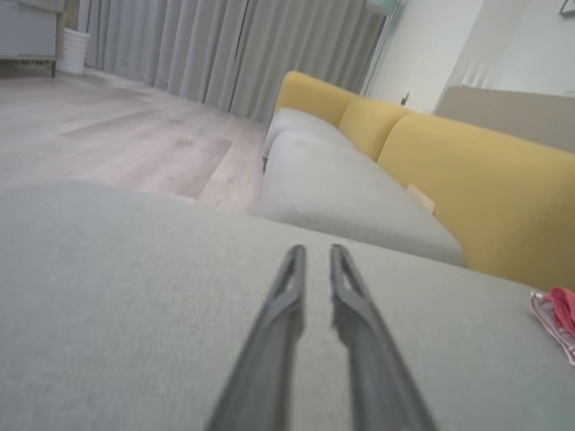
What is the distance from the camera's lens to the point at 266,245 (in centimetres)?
41.0

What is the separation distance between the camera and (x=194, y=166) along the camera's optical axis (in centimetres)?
169.0

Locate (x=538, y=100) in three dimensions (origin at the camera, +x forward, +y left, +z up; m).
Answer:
(1.072, -1.005, 0.466)

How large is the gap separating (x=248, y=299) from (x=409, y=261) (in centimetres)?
32.9

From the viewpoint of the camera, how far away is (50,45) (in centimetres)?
231.9

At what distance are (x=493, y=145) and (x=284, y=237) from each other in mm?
851

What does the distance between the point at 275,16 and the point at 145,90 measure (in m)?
1.61

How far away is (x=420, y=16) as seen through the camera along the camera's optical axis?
244.8cm

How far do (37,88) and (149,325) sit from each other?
102.56 inches

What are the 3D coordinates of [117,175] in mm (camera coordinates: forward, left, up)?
(1311, 716, 170)

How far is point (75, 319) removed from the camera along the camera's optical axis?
0.23 m

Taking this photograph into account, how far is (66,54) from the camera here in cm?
269.7

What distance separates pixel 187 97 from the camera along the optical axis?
3.61 meters

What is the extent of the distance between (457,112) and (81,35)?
312.6 centimetres

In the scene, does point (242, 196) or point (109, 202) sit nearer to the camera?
point (109, 202)

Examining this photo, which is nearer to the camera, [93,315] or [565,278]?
[93,315]

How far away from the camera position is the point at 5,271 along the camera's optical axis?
0.26m

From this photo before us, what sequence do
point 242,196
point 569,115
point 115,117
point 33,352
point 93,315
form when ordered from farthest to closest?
1. point 115,117
2. point 242,196
3. point 569,115
4. point 93,315
5. point 33,352

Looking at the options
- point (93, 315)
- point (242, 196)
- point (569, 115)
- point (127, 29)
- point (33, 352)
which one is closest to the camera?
point (33, 352)

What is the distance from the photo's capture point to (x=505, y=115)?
1235 millimetres

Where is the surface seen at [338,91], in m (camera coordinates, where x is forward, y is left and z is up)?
(2.799, -0.490, 1.186)

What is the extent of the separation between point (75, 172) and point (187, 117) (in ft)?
5.36

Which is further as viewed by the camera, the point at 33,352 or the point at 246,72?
the point at 246,72
